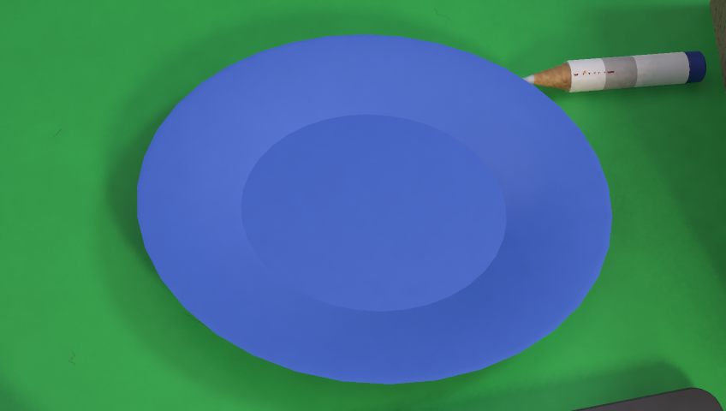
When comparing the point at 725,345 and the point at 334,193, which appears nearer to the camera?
the point at 725,345

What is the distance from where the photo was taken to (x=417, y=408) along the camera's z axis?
1.588 feet

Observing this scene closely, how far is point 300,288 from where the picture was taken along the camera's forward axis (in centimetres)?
51.8

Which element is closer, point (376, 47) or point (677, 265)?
point (677, 265)

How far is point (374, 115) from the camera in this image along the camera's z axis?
1.949 ft

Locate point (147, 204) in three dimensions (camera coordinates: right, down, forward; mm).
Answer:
(-96, -1, 530)

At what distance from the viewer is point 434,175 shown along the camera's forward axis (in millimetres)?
568

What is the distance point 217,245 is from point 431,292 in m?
0.096

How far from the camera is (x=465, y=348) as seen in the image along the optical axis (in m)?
0.488

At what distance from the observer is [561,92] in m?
0.618

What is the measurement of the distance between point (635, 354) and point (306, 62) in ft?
0.724

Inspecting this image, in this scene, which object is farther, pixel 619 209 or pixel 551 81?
pixel 551 81

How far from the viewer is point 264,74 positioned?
1.952 ft

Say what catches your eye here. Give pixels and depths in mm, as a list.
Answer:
- plate (374, 209): 551 mm

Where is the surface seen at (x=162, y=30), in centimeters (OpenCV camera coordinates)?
(-10.7, -9.4, 63.7)

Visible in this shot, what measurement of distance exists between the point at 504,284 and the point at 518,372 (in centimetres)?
4.1

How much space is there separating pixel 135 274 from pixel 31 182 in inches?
3.03

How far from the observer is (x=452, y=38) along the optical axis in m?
0.644
